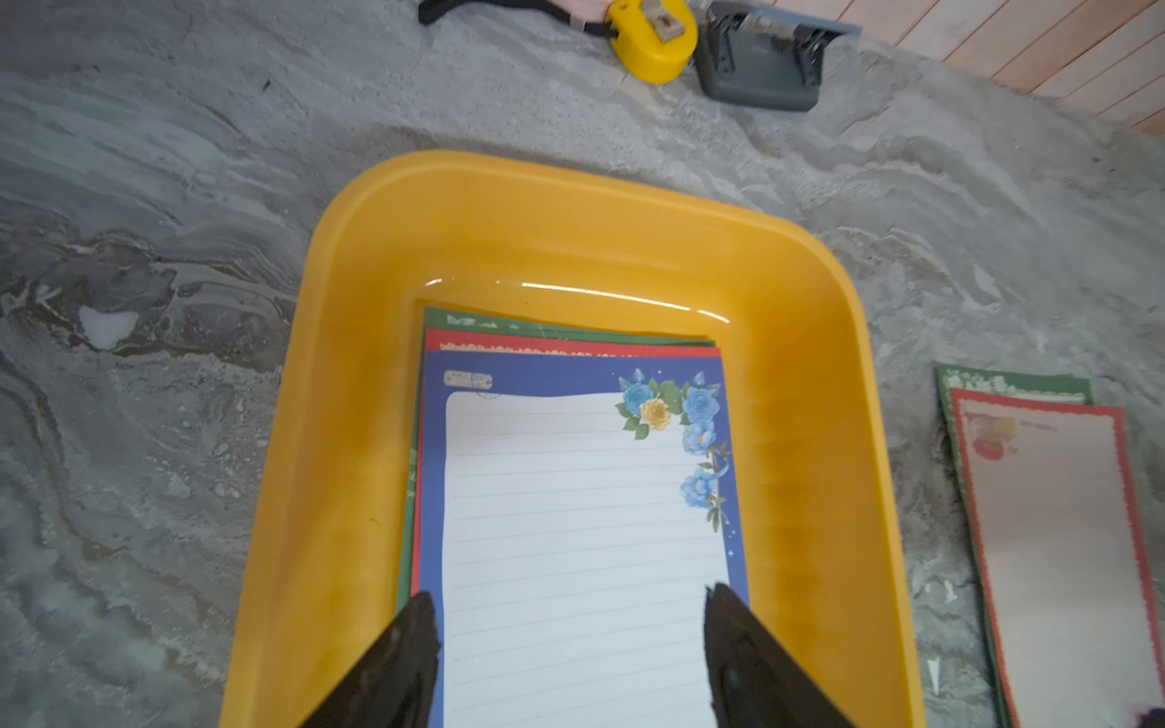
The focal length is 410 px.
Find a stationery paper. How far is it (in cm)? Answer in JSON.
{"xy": [579, 504], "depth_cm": 20.9}
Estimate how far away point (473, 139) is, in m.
0.244
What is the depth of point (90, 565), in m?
0.161
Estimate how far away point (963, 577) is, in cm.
27.0
